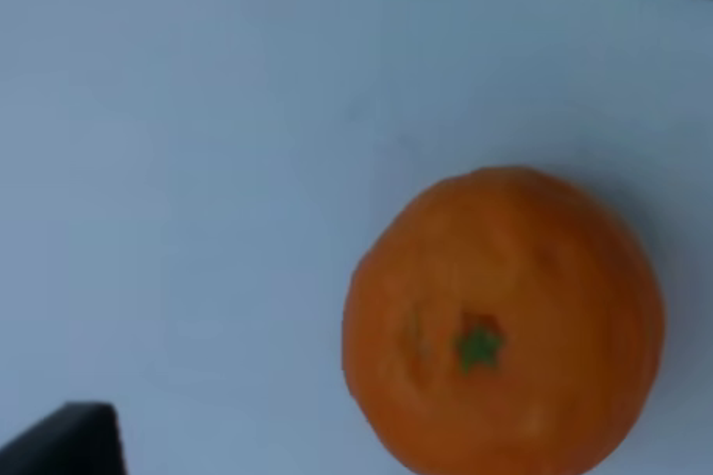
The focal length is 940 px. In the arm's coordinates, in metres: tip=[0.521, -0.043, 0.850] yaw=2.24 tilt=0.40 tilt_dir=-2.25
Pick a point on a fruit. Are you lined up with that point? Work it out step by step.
Fruit: pixel (504, 324)
Going straight down, the gripper lands at: (519, 360)
Gap right in the picture ≈ -0.004 m
Gap up in the picture ≈ 0.007 m
Picture right, in the arm's axes = (cos(yaw), sin(yaw)) = (cos(2.24), sin(2.24)) = (-0.620, 0.784)
Picture up, in the arm's axes = (-sin(yaw), cos(yaw)) = (-0.784, -0.620)
Move = gap right * picture right + gap up * picture up = -0.004 * (-0.620, 0.784) + 0.007 * (-0.784, -0.620) = (-0.003, -0.007) m
New position = tip + move = (0.521, -0.043) + (-0.003, -0.007) = (0.518, -0.050) m
Length of the move = sqrt((-0.003)^2 + (-0.007)^2) = 0.008 m
Lined up (within 0.02 m)? 0.008 < 0.02, so yes
